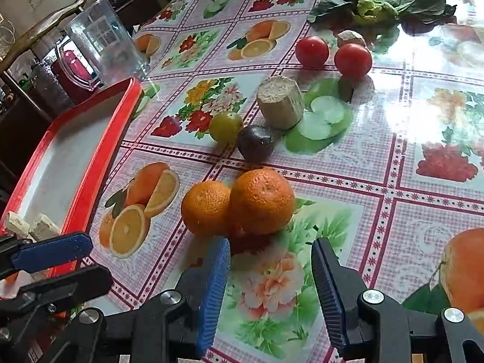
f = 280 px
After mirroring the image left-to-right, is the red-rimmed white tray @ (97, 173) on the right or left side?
right

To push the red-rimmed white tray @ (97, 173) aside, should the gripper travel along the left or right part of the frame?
left

